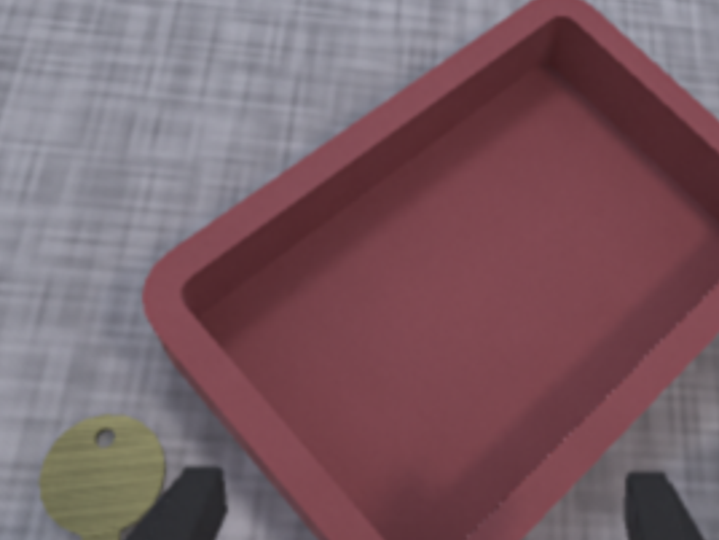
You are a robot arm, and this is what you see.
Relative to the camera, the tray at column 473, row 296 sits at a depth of 0.217 m.
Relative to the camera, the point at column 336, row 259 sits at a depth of 0.220 m.
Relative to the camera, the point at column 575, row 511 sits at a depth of 0.202 m.
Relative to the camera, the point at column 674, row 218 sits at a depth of 0.226 m.
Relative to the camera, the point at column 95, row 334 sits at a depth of 0.216 m.
